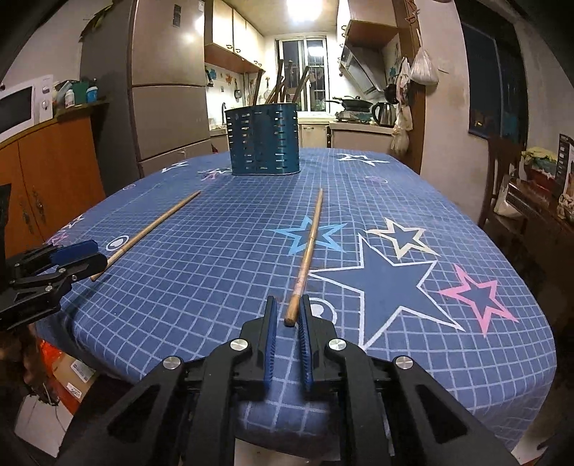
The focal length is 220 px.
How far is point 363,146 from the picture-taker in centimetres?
141.0

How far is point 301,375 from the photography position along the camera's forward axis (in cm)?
9.5

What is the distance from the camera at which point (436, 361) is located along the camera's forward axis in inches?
3.43

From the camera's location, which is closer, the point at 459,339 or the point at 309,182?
the point at 459,339

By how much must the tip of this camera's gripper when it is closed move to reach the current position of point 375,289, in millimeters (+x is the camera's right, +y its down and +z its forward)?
(61, -6, 13)

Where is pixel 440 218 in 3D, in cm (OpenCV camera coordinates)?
(19.5, -3.2, 22.9)

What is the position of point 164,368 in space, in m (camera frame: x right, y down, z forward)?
(-0.039, 0.040, 0.055)

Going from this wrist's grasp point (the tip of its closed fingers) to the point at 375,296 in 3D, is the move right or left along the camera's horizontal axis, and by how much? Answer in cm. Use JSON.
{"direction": "right", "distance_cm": 5.8}

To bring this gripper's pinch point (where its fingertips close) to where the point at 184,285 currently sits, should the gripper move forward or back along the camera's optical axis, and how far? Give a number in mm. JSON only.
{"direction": "forward", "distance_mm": 27}

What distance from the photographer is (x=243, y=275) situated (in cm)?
16.4

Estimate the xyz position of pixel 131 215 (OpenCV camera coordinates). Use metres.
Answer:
(-0.258, -0.049, 0.302)

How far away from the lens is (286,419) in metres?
0.075

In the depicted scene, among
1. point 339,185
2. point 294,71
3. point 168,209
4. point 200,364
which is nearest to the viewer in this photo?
point 200,364

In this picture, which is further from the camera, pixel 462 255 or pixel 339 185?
pixel 339 185

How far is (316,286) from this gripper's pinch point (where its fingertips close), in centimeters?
3.0

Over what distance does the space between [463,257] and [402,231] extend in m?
0.072

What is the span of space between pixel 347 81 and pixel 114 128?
10.212 feet

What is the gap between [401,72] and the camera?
93.7 centimetres

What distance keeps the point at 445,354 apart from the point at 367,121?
7.175 feet

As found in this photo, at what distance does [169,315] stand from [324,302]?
0.340 ft

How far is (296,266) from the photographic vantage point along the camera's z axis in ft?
0.559

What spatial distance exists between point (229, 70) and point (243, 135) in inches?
116.70

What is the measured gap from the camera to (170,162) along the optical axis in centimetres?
91.1

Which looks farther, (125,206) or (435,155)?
(435,155)

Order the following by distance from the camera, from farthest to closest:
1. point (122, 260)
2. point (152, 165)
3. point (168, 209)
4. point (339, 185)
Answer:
point (152, 165)
point (339, 185)
point (168, 209)
point (122, 260)

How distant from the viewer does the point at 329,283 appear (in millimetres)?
151

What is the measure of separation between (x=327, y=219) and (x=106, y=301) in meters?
0.234
